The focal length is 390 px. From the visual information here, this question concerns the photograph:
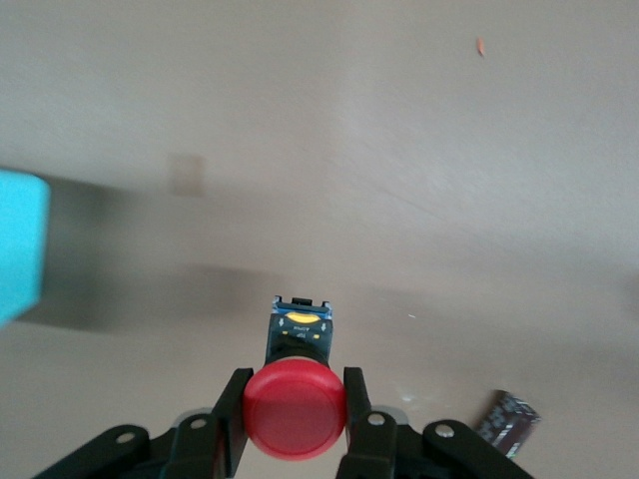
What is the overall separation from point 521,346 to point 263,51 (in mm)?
305

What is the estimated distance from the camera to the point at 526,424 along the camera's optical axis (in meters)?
0.303

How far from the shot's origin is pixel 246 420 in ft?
0.446

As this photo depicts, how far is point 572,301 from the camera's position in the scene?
315 mm

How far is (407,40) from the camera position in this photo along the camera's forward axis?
0.271 metres

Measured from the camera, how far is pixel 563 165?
29.5cm

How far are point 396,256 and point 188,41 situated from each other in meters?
0.213

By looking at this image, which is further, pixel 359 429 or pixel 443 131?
pixel 443 131

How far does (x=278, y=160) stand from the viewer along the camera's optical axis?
0.279m

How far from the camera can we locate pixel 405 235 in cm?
29.5

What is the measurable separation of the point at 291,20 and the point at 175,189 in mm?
142

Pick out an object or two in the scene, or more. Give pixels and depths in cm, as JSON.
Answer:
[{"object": "red button", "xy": [297, 383], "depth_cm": 13.3}]

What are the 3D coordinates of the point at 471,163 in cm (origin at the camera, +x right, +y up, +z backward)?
(11.2, 6.1, -29.0)

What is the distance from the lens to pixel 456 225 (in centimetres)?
29.7

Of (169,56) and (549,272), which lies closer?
(169,56)

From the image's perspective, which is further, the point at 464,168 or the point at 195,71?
the point at 464,168

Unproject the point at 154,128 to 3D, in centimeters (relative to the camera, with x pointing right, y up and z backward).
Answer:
(-11.8, 8.1, -26.9)

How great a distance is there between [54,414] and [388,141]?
33.2cm
